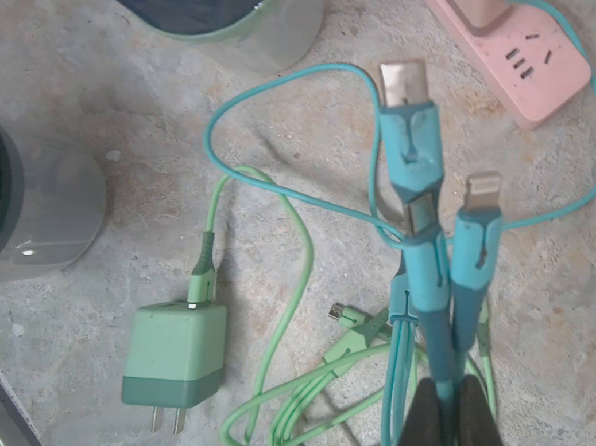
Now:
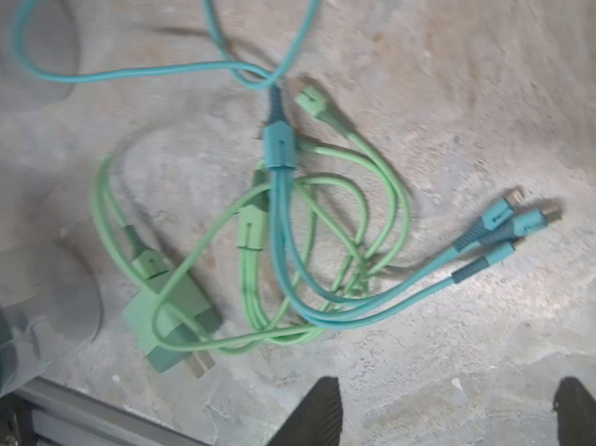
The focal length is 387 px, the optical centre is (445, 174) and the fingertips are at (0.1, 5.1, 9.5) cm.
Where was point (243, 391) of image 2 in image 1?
out of view
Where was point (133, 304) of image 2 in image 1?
[161, 316]
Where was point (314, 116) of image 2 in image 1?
[473, 321]
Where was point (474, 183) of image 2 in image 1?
out of view
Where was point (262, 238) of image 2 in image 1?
[345, 368]
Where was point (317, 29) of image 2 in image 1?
[518, 260]
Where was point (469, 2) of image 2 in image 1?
out of view
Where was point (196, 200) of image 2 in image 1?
[297, 267]
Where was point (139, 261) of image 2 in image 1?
[199, 279]
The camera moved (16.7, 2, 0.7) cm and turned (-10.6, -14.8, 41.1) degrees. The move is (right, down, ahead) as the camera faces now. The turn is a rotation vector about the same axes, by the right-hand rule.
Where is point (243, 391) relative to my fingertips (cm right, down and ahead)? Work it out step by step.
Same point in image 1: out of view, so can't triangulate
Estimated depth ≈ 26.1 cm
Right of the camera ≈ -13.6 cm
Down from the camera ≈ 13.6 cm
From the fingertips = (right, down, depth) - fingertips = (-13.6, 13.6, 26.1) - (0.1, 5.1, 9.5) = (-13.7, 8.5, 16.6) cm
Would closing now pinch that exact spot? no
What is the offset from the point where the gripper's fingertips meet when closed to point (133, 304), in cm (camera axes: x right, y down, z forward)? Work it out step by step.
Same point in image 1: (161, 316)
Lens distortion: small
With the camera's turn undone = (161, 316) rotated by (10.6, 14.8, -41.1) degrees = (407, 327)
Shift in x = 407 - 133 = 274 px
Pixels from centre = 407 - 445 = -38 px
Depth = (focal length × move right - pixels from centre × move ahead) / shift = (387 × 16.7 - (-38) × 0.7) / 274 = (6462.9 - (-26.6)) / 274 = 6489.5 / 274 = 23.7 cm
Right of the camera ≈ -19.1 cm
Down from the camera ≈ 7.4 cm
From the fingertips = (right, down, depth) - fingertips = (-19.1, 7.4, 23.7) - (0.1, 5.1, 9.5) = (-19.2, 2.3, 14.2) cm
Would closing now pinch that exact spot? no
